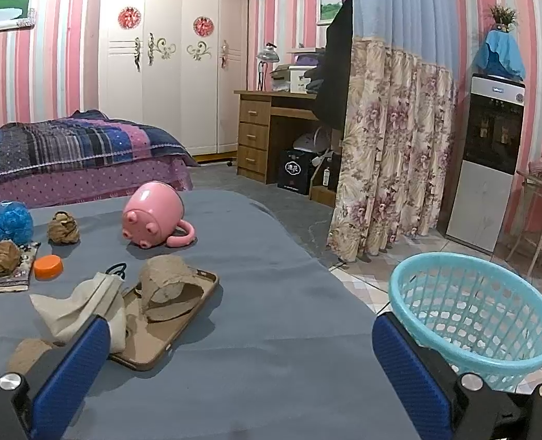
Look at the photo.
[request] How much distance separates the camera from pixel (379, 264)?
a. 514.0 centimetres b. 270.3 centimetres c. 142.1 centimetres
[reply] c.
[request] Depth reading at pixel (231, 86)?
a. 156.3 centimetres b. 306.6 centimetres c. 79.7 centimetres
[reply] b.
[request] Between pixel (193, 354) and pixel (246, 114), which is further from where the shot was taken?
a. pixel (193, 354) b. pixel (246, 114)
[reply] b.
[request] Is the distance from the camera to pixel (144, 364) greater than the distance to pixel (128, 313)?
a. No b. Yes
[reply] a.
[request] From the camera, how far is pixel (151, 370)?
a. 14.9 centimetres b. 22.2 centimetres
[reply] b.
[request] Can you estimate how far pixel (193, 354) is from pixel (144, 364)?
a. 4.4 centimetres b. 2.9 centimetres c. 6.9 centimetres d. 10.6 centimetres
[reply] a.
